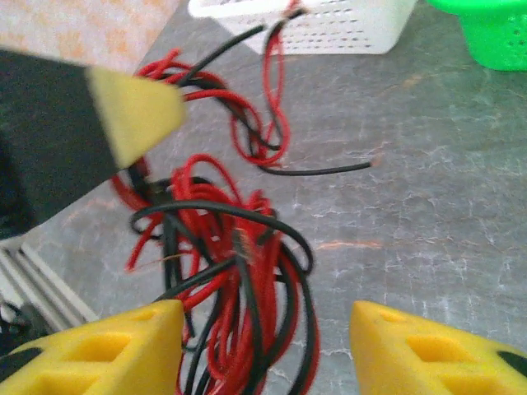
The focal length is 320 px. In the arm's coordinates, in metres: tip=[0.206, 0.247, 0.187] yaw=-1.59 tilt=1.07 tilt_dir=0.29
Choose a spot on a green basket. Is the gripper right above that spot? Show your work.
Green basket: pixel (495, 24)
Where the gripper would land: (388, 355)
Offset right in the picture ≈ 0.122 m
Offset up in the picture ≈ 0.193 m
Picture right, in the arm's axes = (cos(yaw), sin(yaw)) = (cos(-1.59), sin(-1.59)) = (-0.019, -1.000)
Picture up, in the arm's axes = (-sin(yaw), cos(yaw)) = (1.000, -0.019)
Move = offset right × picture right + offset up × picture up = 0.122 × (-0.019, -1.000) + 0.193 × (1.000, -0.019) = (0.191, -0.126) m
Goal = tip + move = (0.206, 0.247) + (0.191, -0.126) = (0.397, 0.121) m
Distance to move = √(0.191² + (-0.126)²) = 0.229 m
Lined up (within 0.02 m)? 0.229 ≥ 0.02, so no
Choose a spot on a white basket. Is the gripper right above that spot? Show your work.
White basket: pixel (338, 26)
Where the gripper would land: (388, 355)
Offset right in the picture ≈ 0.019 m (measured in the arm's xy plane; from this camera angle, the point appears left of the landing spot)
Offset up in the picture ≈ 0.280 m
Picture right, in the arm's axes = (cos(yaw), sin(yaw)) = (cos(-1.59), sin(-1.59)) = (-0.019, -1.000)
Picture up, in the arm's axes = (-sin(yaw), cos(yaw)) = (1.000, -0.019)
Move = offset right × picture right + offset up × picture up = 0.019 × (-0.019, -1.000) + 0.280 × (1.000, -0.019) = (0.280, -0.024) m
Goal = tip + move = (0.206, 0.247) + (0.280, -0.024) = (0.486, 0.223) m
Distance to move = √(0.280² + (-0.024)²) = 0.281 m
Lined up (within 0.02 m)? 0.281 ≥ 0.02, so no
